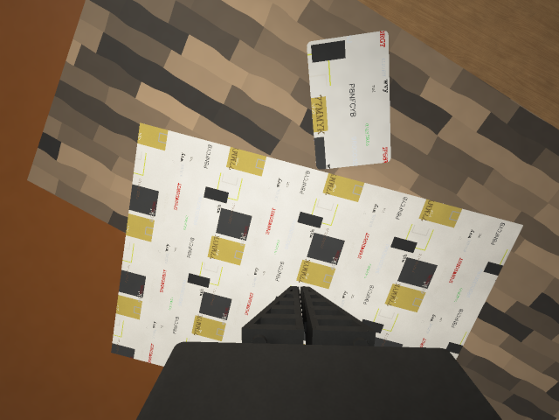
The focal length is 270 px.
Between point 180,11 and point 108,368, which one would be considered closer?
point 180,11

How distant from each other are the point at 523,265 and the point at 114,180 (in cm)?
32.6

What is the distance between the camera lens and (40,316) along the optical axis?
243mm

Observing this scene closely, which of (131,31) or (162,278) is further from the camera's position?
(162,278)

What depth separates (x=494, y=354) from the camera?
0.740 ft

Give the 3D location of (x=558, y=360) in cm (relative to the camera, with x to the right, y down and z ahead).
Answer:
(23.5, 12.6, 22.3)

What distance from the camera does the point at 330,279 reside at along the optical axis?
21.8 centimetres

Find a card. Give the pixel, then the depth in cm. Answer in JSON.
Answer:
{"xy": [350, 100], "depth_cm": 18.6}

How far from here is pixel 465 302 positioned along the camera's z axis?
0.216 metres

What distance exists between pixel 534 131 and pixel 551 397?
231 millimetres

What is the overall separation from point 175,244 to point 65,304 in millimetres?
122

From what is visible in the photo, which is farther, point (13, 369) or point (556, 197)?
point (13, 369)

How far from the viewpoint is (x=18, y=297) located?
0.239m

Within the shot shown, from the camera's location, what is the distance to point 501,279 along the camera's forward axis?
210 mm

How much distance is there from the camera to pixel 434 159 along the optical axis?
193 mm

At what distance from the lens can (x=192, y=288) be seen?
0.745 ft

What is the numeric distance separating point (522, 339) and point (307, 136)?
0.245 m

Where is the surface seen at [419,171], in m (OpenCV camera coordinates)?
(0.103, -0.028, 0.195)
